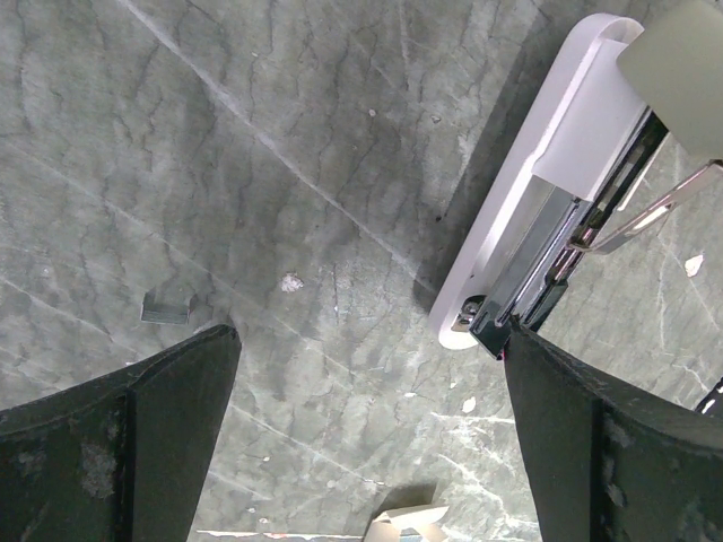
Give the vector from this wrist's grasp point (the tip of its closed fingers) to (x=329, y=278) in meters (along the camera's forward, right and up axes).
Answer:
(0.003, -0.011, 0.016)

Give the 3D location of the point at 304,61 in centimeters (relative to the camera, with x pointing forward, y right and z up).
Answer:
(12.1, -1.4, 5.2)

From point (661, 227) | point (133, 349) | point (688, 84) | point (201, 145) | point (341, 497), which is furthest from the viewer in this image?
point (341, 497)

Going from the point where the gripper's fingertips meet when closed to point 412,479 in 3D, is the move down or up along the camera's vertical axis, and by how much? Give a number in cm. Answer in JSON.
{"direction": "down", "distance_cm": 7.3}

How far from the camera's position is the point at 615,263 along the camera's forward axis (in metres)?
0.18

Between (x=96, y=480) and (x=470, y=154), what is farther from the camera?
(x=470, y=154)

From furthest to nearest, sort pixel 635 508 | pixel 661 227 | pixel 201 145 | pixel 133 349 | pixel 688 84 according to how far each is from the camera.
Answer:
1. pixel 661 227
2. pixel 133 349
3. pixel 201 145
4. pixel 688 84
5. pixel 635 508

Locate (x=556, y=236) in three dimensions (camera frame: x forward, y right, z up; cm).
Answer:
(13.0, 5.3, 0.9)

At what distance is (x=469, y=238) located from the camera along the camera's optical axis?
0.15 metres

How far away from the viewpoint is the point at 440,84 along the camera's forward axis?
13.2 centimetres

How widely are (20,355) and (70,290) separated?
2.6cm

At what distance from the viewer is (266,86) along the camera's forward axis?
12.2 cm

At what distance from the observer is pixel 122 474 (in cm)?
9.0

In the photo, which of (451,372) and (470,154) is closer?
(470,154)

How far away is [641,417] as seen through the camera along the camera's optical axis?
0.07 metres

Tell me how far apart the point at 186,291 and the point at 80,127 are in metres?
0.05

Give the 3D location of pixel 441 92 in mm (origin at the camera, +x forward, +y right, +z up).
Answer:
(133, 22, 49)

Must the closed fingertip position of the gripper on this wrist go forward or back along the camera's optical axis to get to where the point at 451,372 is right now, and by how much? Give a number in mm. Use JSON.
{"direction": "forward", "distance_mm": 36}

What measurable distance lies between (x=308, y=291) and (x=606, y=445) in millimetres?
97

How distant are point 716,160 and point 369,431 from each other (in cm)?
14.4

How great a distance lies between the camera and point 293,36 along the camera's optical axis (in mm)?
118

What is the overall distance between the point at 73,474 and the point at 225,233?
2.93 inches

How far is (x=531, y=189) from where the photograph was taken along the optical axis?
14.0 centimetres

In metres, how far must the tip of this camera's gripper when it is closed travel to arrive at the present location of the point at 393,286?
0.02

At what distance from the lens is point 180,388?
11.4 cm

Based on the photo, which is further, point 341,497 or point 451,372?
point 341,497

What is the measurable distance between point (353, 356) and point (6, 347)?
10.1 centimetres
